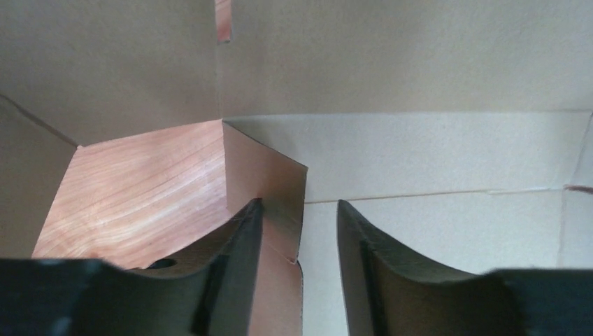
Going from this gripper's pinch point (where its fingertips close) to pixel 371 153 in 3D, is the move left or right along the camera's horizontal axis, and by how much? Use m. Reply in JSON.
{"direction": "right", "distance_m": 0.050}

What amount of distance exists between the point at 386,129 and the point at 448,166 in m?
0.056

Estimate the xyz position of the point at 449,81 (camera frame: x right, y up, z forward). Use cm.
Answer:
(10.3, 6.2, 20.9)

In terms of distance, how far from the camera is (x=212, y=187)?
20.4 centimetres

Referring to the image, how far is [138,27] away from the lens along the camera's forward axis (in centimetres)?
17.1

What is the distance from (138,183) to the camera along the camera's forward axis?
19.8 cm

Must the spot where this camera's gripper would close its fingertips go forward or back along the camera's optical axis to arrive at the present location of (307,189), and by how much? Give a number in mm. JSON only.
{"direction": "forward", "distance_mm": 58}

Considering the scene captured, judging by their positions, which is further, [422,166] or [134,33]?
[422,166]

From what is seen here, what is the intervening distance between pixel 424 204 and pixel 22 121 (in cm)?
26.4

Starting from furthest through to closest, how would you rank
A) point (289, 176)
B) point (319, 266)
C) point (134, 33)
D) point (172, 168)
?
point (319, 266)
point (172, 168)
point (134, 33)
point (289, 176)

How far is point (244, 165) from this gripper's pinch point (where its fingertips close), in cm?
4.3

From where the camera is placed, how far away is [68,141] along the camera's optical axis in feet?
0.621

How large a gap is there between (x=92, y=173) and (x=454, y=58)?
25.2 centimetres

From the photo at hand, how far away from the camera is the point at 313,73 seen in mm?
199

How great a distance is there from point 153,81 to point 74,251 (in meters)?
0.125

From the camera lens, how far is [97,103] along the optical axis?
0.182 meters

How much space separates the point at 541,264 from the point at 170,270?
286 millimetres

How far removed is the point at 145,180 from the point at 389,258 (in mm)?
174

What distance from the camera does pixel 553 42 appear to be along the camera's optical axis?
212mm

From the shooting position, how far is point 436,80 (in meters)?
0.208

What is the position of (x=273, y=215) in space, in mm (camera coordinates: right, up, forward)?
(-14, -22, 148)

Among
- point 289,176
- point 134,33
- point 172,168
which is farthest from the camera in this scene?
point 172,168

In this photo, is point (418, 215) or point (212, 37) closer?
point (212, 37)

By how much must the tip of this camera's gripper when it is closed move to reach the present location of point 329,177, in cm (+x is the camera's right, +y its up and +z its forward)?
(2.0, 1.3, 5.9)

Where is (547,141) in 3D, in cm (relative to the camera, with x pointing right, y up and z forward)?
(18.1, 2.2, 22.0)

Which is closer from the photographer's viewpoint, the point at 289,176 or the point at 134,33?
the point at 289,176

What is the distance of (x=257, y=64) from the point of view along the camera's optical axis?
0.194 metres
